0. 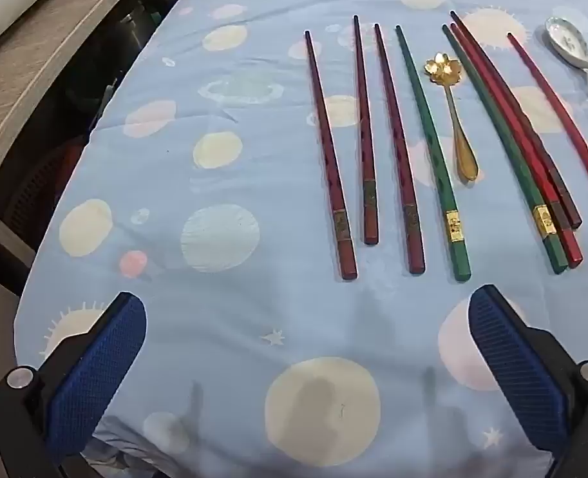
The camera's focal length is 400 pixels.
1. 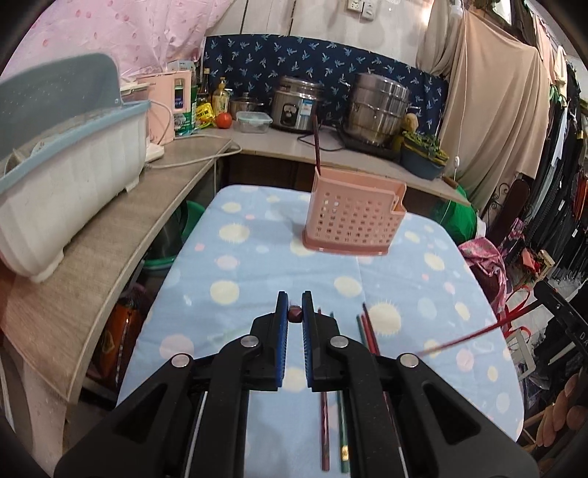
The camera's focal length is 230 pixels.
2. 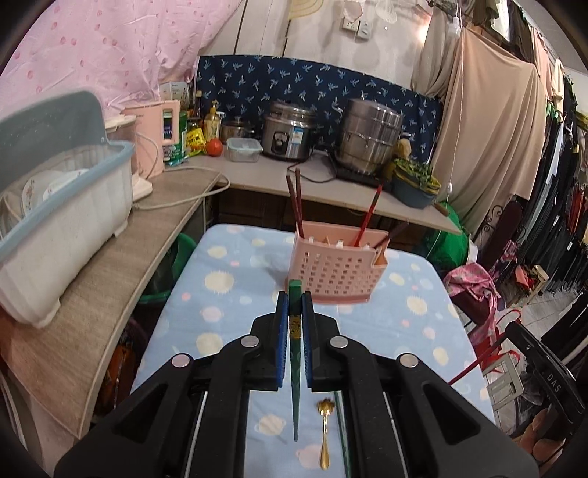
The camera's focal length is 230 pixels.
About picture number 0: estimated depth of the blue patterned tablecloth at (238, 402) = 17.7cm
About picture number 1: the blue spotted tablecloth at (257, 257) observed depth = 39.4cm
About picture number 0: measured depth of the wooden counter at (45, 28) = 32.1cm
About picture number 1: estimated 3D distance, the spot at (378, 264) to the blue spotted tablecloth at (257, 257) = 23.6cm
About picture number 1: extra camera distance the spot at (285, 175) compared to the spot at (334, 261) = 48.3cm
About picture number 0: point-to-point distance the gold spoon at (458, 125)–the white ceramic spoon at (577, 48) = 16.3cm
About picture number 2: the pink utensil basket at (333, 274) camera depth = 40.1cm
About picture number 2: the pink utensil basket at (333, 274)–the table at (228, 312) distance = 20.3cm
